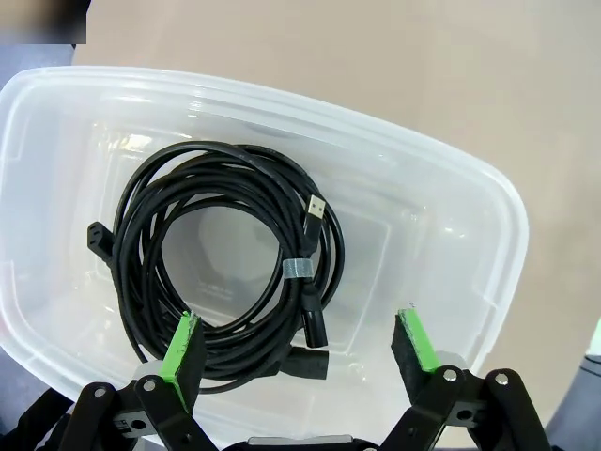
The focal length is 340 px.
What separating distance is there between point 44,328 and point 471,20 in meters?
0.437

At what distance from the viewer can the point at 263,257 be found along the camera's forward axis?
0.856 ft

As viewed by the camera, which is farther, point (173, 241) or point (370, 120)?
point (173, 241)

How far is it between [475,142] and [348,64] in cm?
11.8

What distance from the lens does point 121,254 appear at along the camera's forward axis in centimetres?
21.2

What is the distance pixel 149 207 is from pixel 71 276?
0.139 metres

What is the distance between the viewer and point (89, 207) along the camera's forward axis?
0.854ft

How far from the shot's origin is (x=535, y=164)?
0.240 meters

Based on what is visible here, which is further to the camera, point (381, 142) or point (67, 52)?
point (67, 52)

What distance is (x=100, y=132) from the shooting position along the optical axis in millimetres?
247

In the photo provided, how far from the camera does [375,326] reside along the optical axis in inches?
10.55

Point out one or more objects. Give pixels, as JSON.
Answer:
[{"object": "clear plastic bin", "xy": [451, 188]}]

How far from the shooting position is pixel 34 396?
1.335 metres

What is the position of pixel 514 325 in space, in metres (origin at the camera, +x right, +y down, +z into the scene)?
(0.199, 0.086, 0.265)

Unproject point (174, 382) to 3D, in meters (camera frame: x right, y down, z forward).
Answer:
(-0.041, 0.049, 0.098)

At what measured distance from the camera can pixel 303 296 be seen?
0.185m

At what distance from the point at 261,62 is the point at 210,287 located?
18.4cm

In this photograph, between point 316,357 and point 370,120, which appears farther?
point 316,357
